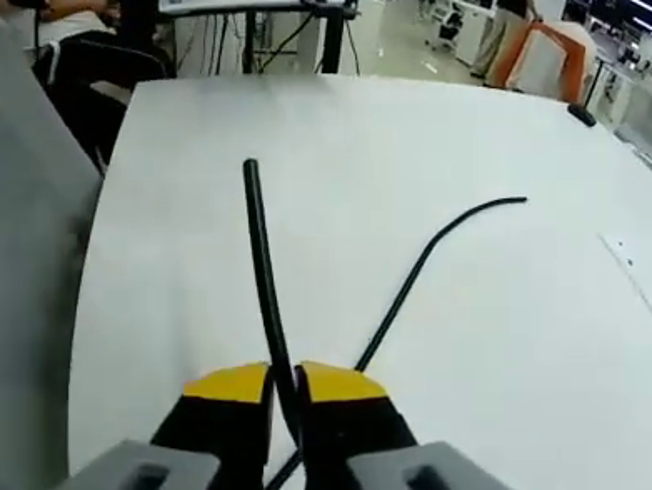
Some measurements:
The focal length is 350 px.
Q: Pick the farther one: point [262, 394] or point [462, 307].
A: point [462, 307]
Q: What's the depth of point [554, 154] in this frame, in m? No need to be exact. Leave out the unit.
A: 0.51
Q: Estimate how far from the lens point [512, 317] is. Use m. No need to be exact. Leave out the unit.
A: 0.26
